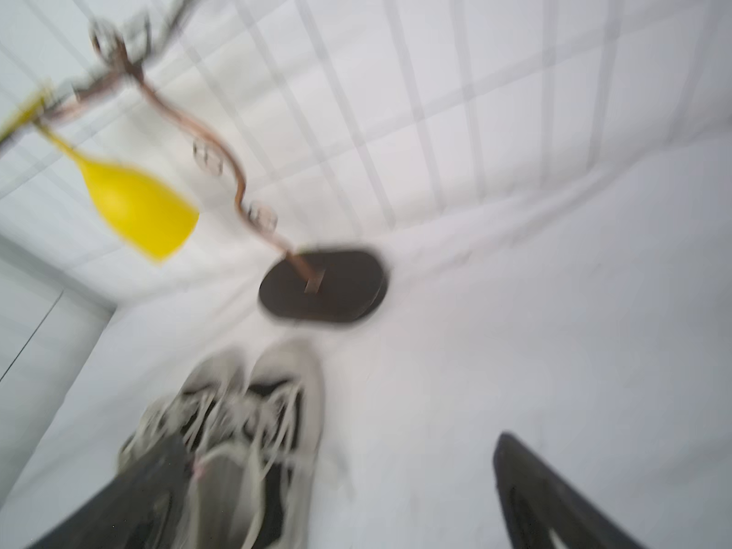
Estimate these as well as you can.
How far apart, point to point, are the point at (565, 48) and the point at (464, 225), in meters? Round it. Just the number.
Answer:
0.20
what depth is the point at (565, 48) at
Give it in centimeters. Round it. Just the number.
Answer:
33
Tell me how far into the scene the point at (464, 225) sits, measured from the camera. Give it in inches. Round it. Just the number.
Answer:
17
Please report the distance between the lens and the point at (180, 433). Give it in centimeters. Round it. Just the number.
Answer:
33
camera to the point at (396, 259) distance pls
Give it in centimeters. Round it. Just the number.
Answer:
45
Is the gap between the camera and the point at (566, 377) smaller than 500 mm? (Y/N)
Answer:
Y
